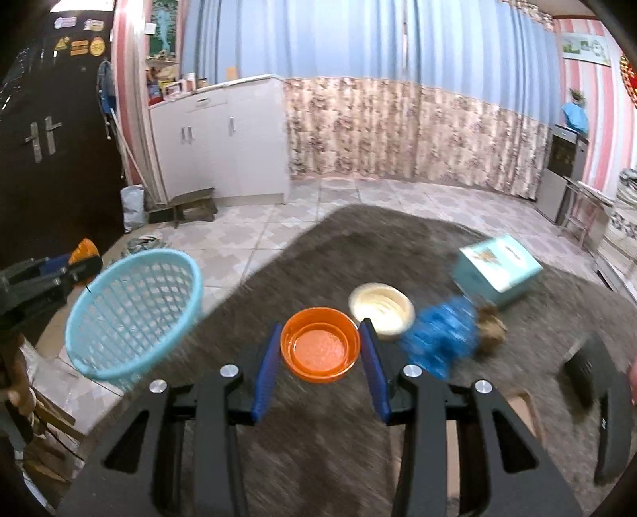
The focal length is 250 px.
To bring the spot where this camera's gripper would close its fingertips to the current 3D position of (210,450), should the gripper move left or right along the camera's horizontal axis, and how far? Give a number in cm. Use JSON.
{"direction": "left", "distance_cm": 2.6}

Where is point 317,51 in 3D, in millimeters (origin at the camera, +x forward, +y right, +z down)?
(1469, -15, -1725)

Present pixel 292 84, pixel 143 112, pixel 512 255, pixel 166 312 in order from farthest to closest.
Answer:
pixel 292 84 > pixel 143 112 > pixel 166 312 > pixel 512 255

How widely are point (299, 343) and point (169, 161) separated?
6.334ft

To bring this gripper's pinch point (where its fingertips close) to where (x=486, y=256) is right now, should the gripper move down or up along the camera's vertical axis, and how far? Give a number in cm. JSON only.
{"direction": "up", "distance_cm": 4.3}

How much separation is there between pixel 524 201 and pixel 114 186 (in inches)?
155.25

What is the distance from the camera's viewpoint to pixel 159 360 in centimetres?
20.1

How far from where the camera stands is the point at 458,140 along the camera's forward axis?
72.24 inches

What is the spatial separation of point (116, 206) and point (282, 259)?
189.5 cm

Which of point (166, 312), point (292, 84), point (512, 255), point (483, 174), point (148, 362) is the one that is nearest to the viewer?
point (148, 362)

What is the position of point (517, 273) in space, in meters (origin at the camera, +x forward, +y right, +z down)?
(0.217, 0.231, 0.013)

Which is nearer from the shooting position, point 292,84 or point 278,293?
point 278,293

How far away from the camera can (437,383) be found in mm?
64

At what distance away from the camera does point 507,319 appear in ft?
0.725

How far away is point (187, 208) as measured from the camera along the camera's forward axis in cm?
156.3

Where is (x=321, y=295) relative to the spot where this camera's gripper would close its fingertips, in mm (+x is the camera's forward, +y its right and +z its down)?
(140, 1, 1)

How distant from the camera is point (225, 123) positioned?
1342mm

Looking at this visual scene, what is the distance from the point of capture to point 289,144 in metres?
2.007

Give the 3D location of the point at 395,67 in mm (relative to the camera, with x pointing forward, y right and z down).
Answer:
(1500, 640, -1626)

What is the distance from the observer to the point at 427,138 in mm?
1867

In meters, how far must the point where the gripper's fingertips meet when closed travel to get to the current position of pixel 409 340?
0.100

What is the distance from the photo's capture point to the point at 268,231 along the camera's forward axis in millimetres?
1409

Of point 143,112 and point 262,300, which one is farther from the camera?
point 143,112

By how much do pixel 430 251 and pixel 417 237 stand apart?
0.116ft

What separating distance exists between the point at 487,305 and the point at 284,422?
0.201 m

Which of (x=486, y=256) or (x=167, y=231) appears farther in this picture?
(x=167, y=231)

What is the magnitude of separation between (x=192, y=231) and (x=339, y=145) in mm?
1419
